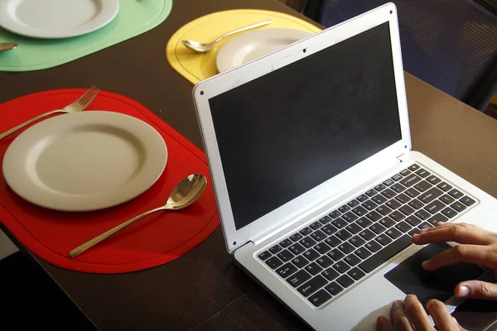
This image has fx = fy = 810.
Q: Tell me the depth offset from the laptop screen seen at x=306, y=123 to the surface at x=465, y=21. Give it in metres.
A: 0.398
Q: Checking: how far is the surface at x=14, y=185 from my camera right now in metres?
A: 1.141
Q: Give the 3D distance separating the laptop keyboard seen at x=364, y=233 and the keyboard key seen at x=386, y=253. Give it in metres.
A: 0.043
Q: Could you estimate how far the surface at x=371, y=256 is from the camera in metres?
A: 1.114
Q: From where this photo was taken, how far away is the surface at x=445, y=203 in metres?
A: 1.210
Q: Report the depth value at the keyboard key seen at x=386, y=253. Give it in metres.
A: 1.121
Q: distance the laptop screen seen at x=306, y=123 and the white ceramic plate seen at x=255, y=45
Give it in metres.
A: 0.367
